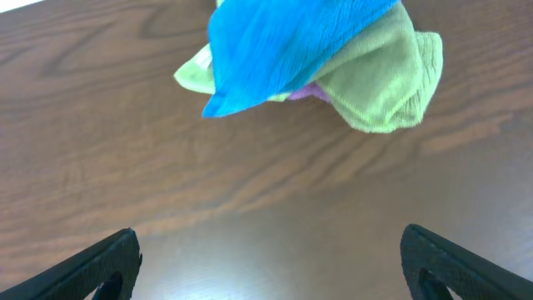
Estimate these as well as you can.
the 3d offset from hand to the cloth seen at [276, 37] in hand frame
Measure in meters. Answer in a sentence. The fingertips need to go 0.010 m to the right, 0.061 m up and 0.197 m forward.
